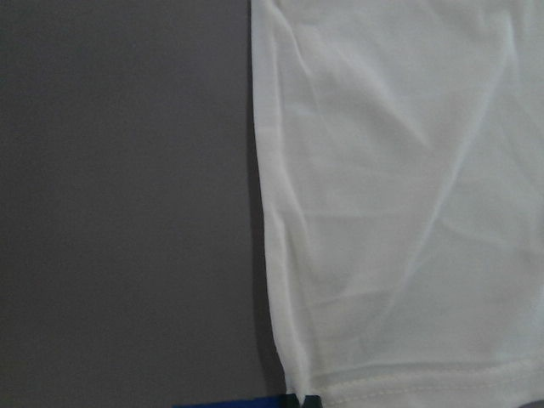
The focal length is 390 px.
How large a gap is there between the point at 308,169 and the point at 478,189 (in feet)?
0.264

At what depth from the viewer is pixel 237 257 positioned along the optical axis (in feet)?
0.543

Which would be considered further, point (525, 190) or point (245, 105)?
point (525, 190)

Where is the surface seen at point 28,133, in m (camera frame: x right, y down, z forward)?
(-0.095, -0.028, 0.154)

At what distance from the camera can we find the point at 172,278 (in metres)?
0.163

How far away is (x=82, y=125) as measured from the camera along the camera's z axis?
156mm

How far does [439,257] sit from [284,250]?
0.072m

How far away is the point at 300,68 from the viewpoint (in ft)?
0.547

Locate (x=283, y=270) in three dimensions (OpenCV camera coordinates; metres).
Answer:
(0.005, 0.028, 0.169)

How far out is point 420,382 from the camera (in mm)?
181

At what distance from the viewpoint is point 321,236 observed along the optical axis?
0.172 metres

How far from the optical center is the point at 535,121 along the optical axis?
0.185m

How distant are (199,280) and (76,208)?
57 millimetres

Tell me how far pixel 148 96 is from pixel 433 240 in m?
0.137

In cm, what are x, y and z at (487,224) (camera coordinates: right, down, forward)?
(10.0, 0.9, 18.2)

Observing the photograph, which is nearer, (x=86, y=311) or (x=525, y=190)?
(x=86, y=311)

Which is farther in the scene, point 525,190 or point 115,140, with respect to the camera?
point 525,190

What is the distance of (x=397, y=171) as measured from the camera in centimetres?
17.5

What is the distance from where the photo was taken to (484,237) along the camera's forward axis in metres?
0.182

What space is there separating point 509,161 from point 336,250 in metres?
0.093

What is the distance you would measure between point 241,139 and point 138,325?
0.087 m
